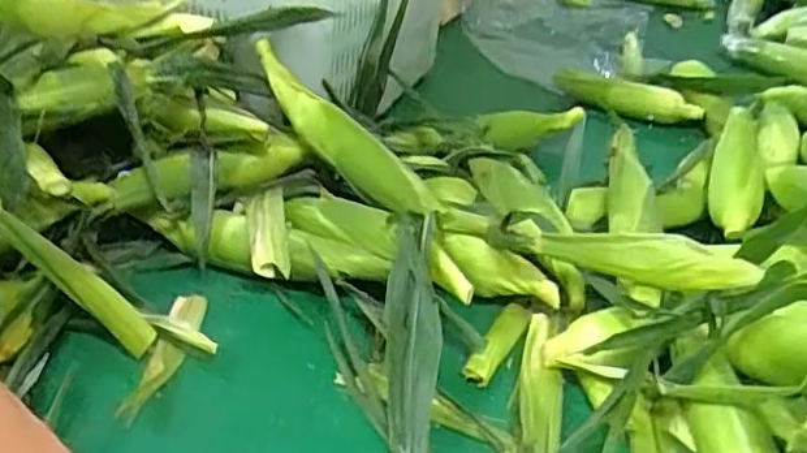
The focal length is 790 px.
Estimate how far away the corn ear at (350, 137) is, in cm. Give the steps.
Opposite edges: (254, 45), (439, 209)
Actual size: about 26.0 cm
Size in the image = sqrt((439 - 254)^2 + (209 - 45)^2) = 247 px
Distance from the camera = focal length * actual size / size in the image = 790 * 26.0 / 247 = 83.2 cm
